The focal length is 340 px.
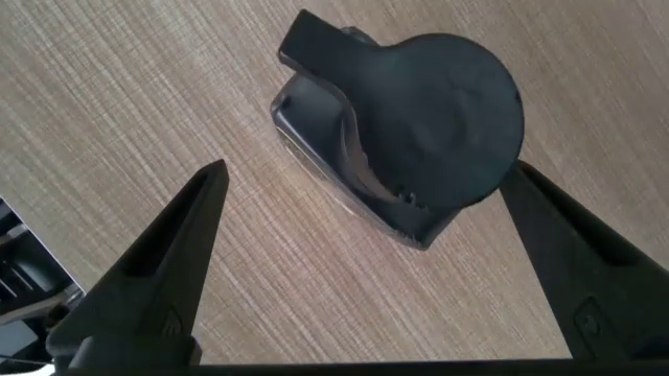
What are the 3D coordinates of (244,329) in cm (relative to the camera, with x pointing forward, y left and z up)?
(17.7, 4.7, -7.5)

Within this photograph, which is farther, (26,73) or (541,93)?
(541,93)

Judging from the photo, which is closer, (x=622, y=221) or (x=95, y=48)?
(x=95, y=48)

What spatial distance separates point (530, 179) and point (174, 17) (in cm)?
17.7

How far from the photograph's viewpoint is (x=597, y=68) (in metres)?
0.202

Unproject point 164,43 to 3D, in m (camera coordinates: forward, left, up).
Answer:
(0.171, 0.085, 0.072)

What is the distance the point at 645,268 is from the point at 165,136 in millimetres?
186

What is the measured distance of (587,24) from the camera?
0.660 ft

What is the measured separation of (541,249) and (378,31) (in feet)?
0.457

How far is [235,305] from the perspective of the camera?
17.6cm

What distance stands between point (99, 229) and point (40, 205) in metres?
0.029

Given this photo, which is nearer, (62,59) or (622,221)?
(62,59)

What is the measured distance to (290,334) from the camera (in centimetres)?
18.0

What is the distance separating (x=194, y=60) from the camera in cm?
17.3

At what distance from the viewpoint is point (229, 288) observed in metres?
0.176

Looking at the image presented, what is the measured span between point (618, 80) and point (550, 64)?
0.150ft

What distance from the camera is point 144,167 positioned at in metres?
0.170

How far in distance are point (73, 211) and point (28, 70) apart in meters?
0.071

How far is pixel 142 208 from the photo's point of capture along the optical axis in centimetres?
17.0

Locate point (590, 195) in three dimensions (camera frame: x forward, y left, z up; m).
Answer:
(0.201, -0.152, -0.005)

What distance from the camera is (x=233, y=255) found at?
176 mm
